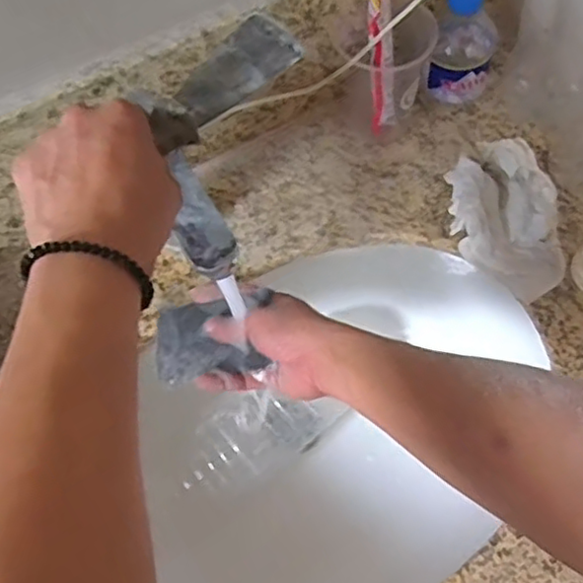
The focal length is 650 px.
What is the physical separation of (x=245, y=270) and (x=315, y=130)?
0.600 ft

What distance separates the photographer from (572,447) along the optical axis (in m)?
0.305

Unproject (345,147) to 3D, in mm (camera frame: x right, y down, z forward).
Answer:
(58, -150, 689)

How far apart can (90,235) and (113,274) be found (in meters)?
0.038

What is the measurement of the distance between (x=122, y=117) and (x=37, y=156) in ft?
0.170

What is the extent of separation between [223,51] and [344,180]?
236 millimetres

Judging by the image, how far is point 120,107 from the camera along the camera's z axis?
1.265 ft

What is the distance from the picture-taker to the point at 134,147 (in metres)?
0.381

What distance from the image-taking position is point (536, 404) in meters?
0.328

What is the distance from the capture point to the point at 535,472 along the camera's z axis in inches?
12.49

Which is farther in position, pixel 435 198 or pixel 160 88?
pixel 435 198

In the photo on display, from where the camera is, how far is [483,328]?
69.6 cm

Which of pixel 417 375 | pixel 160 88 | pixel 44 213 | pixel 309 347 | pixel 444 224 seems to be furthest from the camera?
pixel 444 224

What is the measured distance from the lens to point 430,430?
391 mm

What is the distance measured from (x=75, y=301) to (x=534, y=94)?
0.579 metres

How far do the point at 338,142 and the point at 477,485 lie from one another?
1.404 feet

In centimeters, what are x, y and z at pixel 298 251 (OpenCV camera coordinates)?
(0.8, -3.9, 63.7)

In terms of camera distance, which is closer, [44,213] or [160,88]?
[44,213]

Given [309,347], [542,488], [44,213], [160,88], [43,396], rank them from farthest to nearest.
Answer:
1. [160,88]
2. [309,347]
3. [44,213]
4. [542,488]
5. [43,396]

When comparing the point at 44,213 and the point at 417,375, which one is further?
the point at 417,375

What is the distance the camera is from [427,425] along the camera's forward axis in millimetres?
394

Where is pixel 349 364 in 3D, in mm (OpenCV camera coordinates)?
(43, 53, 471)

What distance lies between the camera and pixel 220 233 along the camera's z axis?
19.80 inches
